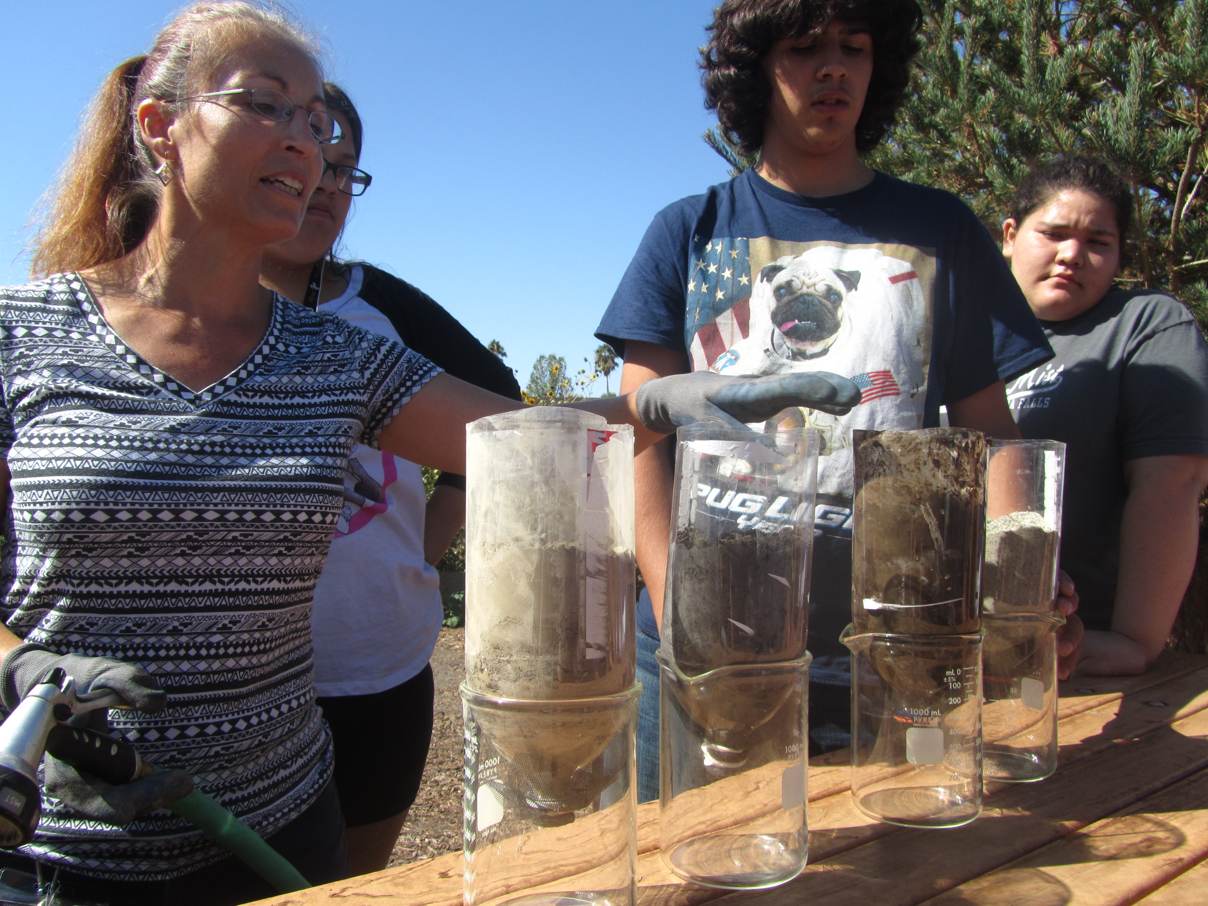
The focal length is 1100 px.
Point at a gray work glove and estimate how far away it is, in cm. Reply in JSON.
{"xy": [740, 398], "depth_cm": 85.1}
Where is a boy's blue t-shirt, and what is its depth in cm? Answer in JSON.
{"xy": [831, 315], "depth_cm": 112.4}
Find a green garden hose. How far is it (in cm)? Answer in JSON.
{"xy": [239, 841], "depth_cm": 86.6}
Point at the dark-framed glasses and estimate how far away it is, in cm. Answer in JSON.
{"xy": [282, 110], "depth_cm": 102.1}
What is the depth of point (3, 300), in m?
0.95
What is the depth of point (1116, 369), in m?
1.36
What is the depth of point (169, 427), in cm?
91.7
